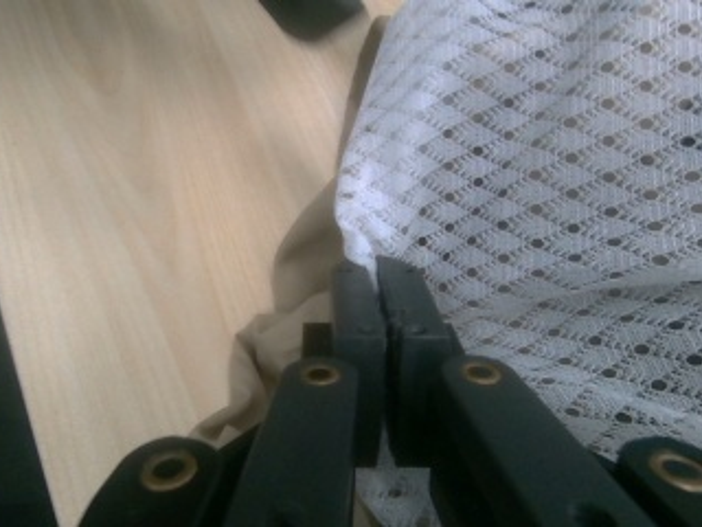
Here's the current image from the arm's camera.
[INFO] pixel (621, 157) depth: 15.7 cm
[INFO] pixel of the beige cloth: (299, 264)
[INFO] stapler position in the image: no stapler in this image
